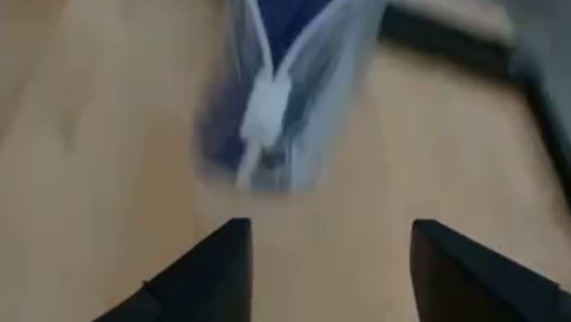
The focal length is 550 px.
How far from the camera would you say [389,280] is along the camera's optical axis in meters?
0.410

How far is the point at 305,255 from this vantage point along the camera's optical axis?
0.393 m

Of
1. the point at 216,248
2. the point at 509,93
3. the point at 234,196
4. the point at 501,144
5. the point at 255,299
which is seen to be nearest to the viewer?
the point at 216,248

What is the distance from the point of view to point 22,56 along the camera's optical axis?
396mm

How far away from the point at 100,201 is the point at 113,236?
0.027 m

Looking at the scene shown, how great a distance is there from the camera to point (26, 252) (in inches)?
12.42

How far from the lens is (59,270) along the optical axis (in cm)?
31.7

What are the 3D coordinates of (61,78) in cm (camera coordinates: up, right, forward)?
(6.1, -16.5, 39.7)

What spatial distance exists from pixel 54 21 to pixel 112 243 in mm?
200

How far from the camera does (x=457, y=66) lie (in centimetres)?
63.2

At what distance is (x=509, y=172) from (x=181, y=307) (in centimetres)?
54.2

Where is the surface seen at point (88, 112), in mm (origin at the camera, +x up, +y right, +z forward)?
(35, -142, 390)

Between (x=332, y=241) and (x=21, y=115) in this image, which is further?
(x=332, y=241)

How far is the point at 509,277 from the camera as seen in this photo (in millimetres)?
78

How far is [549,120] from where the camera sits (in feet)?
2.049

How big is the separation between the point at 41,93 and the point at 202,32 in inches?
6.35

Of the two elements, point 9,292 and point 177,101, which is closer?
point 9,292
